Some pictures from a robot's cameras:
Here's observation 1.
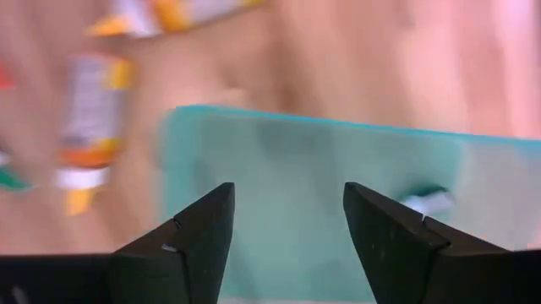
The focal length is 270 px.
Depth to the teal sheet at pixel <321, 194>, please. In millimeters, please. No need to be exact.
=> 241 millimetres
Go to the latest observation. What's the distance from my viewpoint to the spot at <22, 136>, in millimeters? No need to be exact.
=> 213 millimetres
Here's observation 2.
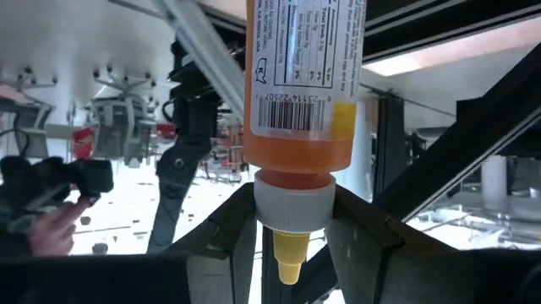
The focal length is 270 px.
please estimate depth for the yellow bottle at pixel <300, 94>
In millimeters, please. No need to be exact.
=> 80 millimetres
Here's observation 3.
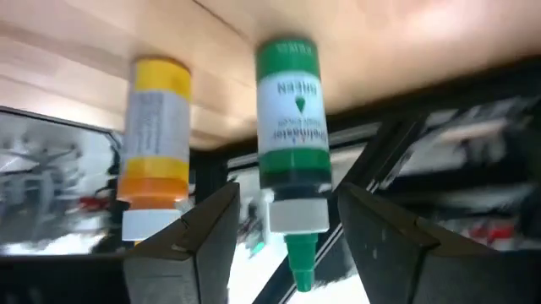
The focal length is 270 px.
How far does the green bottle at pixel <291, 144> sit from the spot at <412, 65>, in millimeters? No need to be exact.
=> 105 millimetres
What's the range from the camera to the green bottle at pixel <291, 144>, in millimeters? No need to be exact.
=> 125 millimetres
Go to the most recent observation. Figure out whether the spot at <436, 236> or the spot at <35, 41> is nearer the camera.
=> the spot at <436, 236>
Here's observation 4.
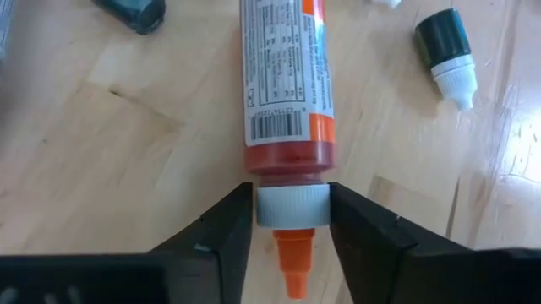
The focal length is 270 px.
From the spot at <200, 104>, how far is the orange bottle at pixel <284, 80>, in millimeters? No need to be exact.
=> 44 millimetres
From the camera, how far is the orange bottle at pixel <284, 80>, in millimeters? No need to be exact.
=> 92 millimetres
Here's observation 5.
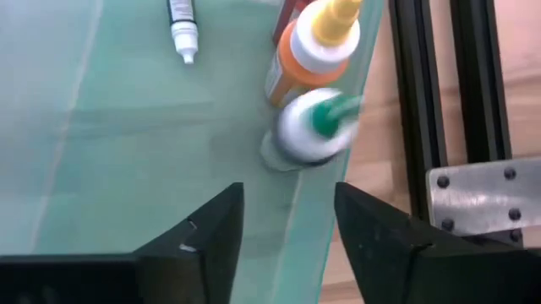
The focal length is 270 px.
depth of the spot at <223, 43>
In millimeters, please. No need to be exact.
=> 206 millimetres
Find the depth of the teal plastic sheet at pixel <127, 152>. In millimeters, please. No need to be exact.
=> 195 millimetres
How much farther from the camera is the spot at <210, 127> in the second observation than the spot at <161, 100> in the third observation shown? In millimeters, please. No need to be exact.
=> 297 millimetres
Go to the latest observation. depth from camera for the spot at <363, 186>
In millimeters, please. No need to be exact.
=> 215 millimetres
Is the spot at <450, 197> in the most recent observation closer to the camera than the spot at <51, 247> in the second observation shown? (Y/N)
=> Y
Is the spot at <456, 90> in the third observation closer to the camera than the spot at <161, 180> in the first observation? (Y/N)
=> Y
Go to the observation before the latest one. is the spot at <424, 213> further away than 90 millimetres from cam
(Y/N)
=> Y
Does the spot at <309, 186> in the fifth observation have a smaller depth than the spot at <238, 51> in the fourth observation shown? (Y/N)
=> N
